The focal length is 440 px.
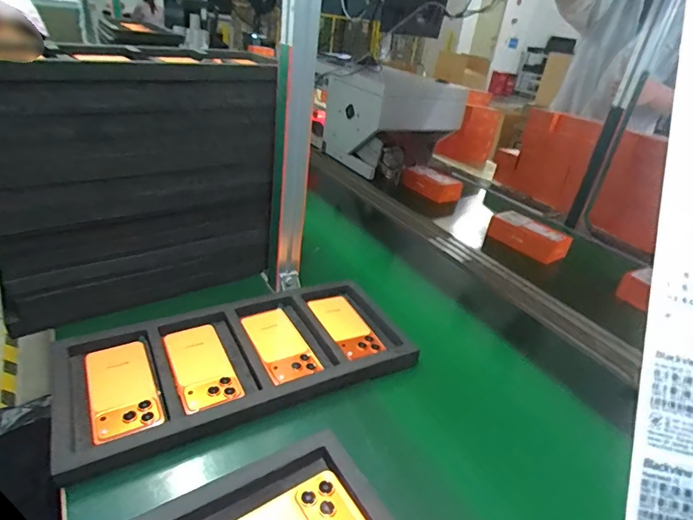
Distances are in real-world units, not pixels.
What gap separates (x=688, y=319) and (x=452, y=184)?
130.0 cm

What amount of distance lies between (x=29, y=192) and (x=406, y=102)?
1143 mm

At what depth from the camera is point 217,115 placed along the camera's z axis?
69.0cm

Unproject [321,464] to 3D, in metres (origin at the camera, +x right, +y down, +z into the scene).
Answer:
(-0.027, 0.222, 0.474)

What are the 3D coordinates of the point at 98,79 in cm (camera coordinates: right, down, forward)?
(-31.4, -22.9, 55.3)

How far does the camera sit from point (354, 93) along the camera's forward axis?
1.484 meters

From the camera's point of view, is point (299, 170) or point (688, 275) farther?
point (299, 170)

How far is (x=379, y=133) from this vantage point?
1.448m

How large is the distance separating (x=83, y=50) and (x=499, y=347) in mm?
1666

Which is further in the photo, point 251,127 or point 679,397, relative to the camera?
point 251,127

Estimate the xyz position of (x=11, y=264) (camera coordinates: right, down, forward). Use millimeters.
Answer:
(-450, 6, 586)

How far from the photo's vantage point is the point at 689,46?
17.2cm

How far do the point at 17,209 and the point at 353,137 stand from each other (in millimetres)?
1141

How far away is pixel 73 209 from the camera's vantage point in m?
0.601

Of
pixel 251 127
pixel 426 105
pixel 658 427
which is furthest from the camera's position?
pixel 426 105

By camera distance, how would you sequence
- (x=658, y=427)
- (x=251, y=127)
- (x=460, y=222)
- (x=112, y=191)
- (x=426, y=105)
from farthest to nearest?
(x=460, y=222) → (x=426, y=105) → (x=251, y=127) → (x=112, y=191) → (x=658, y=427)

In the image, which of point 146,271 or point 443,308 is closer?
point 146,271

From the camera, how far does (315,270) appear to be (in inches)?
39.58

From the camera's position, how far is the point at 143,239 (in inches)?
27.31

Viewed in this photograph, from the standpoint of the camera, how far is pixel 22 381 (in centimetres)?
142.6

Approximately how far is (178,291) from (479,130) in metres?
1.511

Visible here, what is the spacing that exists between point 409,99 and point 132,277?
1063 mm

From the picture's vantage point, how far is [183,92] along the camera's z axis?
0.641 meters
